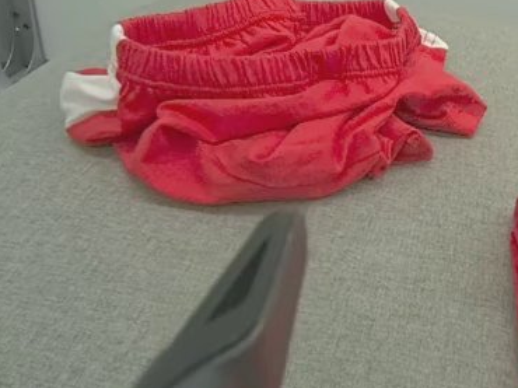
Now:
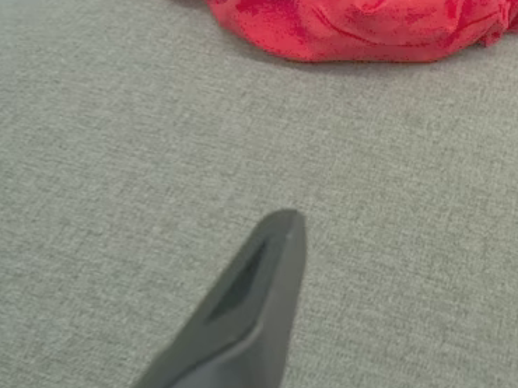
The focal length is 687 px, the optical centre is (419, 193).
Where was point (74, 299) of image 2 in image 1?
out of view
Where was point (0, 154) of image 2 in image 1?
out of view
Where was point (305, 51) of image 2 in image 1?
[207, 195]
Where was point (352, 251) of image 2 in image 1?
hidden
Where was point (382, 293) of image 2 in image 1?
out of view
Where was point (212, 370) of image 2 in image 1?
on the gripper
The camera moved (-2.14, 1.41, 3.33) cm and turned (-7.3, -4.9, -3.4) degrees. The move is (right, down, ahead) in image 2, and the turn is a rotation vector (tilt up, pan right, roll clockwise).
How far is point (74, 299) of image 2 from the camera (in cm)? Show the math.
Match in image 1: out of view, so can't triangulate
Depth ≈ 20.5 cm
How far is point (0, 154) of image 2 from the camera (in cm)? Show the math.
Match in image 1: out of view, so can't triangulate
Depth ≈ 23.9 cm
